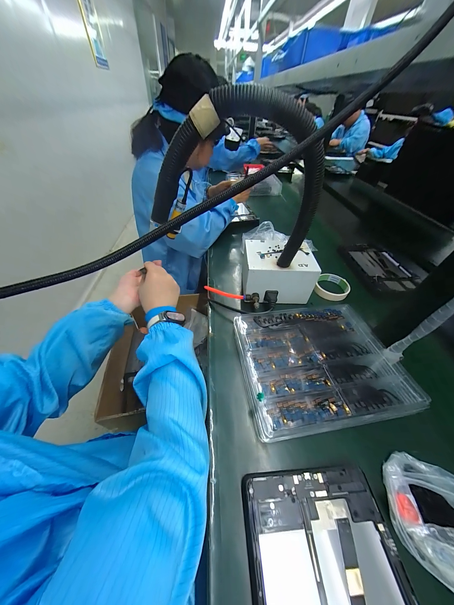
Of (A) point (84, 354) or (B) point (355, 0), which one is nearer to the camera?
(A) point (84, 354)

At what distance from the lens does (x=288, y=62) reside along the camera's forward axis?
1.008 m

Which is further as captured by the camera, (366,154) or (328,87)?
(366,154)

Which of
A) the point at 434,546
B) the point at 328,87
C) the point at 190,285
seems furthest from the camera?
the point at 328,87

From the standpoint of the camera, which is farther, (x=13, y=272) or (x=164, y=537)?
(x=13, y=272)

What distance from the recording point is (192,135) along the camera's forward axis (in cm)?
25.0

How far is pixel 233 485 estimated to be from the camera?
25.6 cm

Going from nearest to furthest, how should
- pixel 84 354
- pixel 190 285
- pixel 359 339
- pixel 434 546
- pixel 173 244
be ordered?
pixel 434 546 → pixel 84 354 → pixel 359 339 → pixel 173 244 → pixel 190 285

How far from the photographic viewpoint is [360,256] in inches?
24.33

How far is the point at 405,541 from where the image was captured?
205 mm

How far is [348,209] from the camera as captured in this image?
105.3 cm

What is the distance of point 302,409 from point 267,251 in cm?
32.7

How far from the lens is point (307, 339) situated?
38.4cm

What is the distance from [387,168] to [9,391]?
1781 millimetres

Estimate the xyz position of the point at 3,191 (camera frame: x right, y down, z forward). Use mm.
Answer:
(-1153, -573, 992)

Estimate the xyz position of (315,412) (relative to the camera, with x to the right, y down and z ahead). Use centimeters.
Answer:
(13.5, 16.9, 29.5)

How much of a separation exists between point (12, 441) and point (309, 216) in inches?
18.69

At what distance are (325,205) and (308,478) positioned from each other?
1.230 meters

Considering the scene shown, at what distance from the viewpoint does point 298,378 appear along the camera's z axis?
0.330 metres

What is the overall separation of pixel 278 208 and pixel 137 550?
1173 mm

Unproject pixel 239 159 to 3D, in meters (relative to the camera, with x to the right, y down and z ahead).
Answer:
(0.081, -0.917, 1.236)

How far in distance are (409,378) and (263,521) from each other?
31.9 centimetres

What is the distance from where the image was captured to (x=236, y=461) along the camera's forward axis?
271mm
